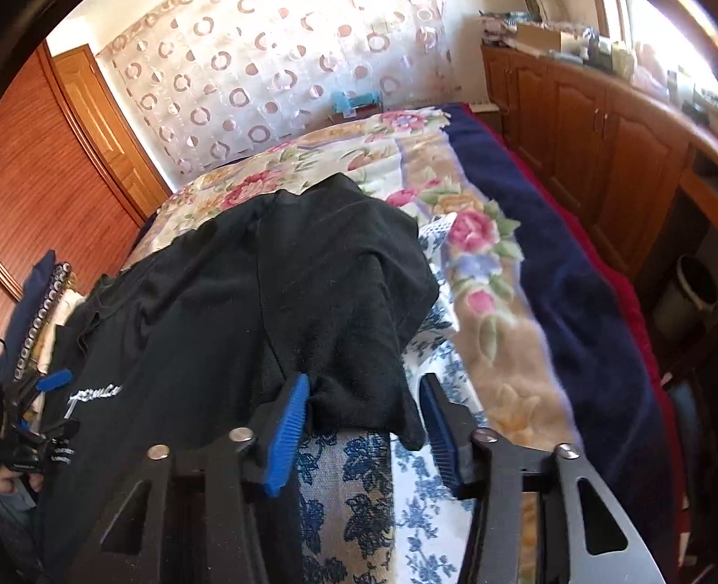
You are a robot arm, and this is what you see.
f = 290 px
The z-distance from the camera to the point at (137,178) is 144.8 cm.
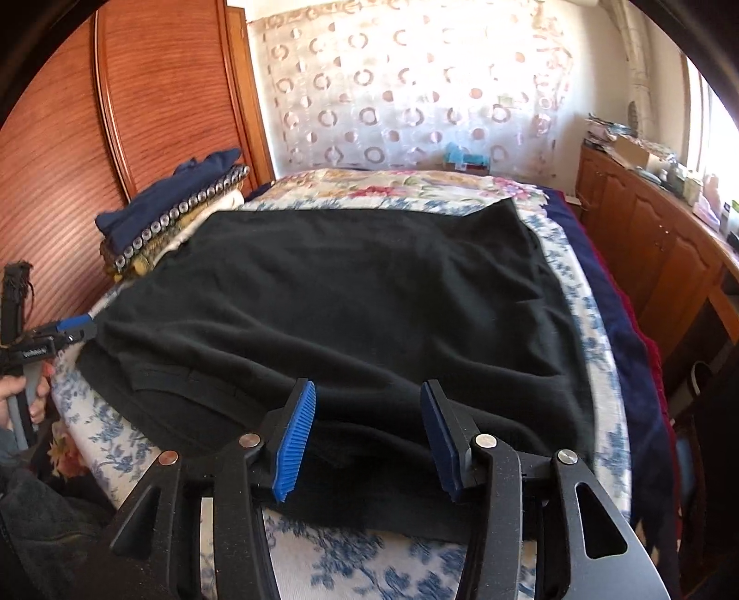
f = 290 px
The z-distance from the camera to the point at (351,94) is 154.1 cm.
